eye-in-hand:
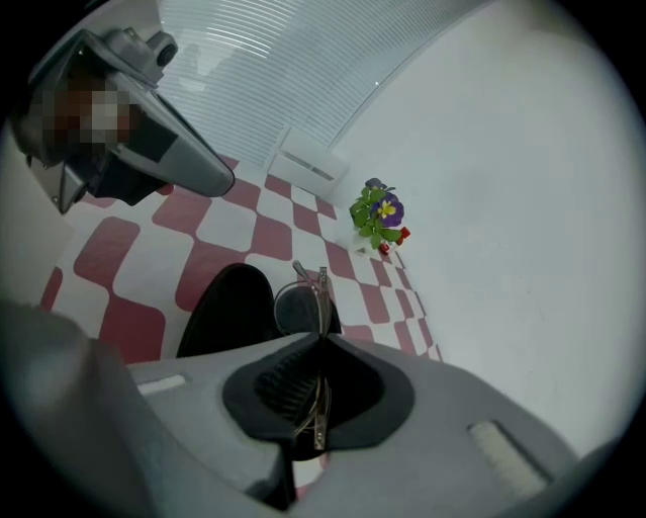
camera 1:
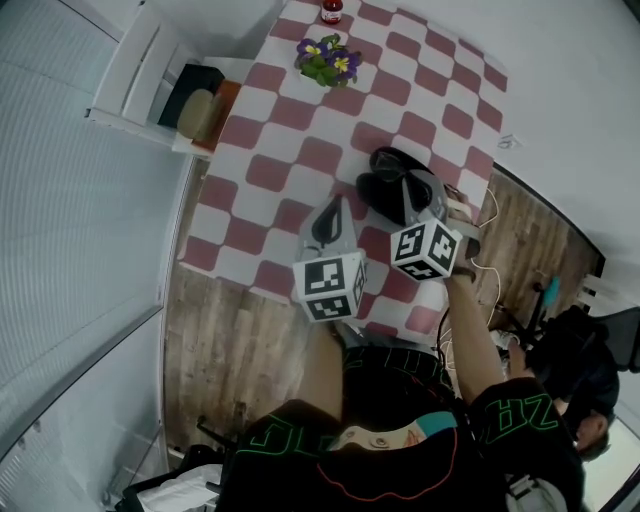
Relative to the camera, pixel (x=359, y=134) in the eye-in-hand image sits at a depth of 57.4 cm.
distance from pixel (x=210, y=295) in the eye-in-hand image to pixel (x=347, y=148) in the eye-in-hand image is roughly 77.9 cm
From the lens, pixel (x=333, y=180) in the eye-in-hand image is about 74.3 cm away.
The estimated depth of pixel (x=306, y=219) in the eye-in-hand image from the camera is 31.5 cm.
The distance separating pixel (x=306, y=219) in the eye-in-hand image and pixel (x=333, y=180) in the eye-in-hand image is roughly 54.4 cm.
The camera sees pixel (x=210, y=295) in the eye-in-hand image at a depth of 13.0 cm.
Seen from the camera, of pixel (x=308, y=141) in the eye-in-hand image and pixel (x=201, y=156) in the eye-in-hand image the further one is pixel (x=308, y=141) in the eye-in-hand image.
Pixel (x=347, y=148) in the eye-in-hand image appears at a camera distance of 62.4 cm.
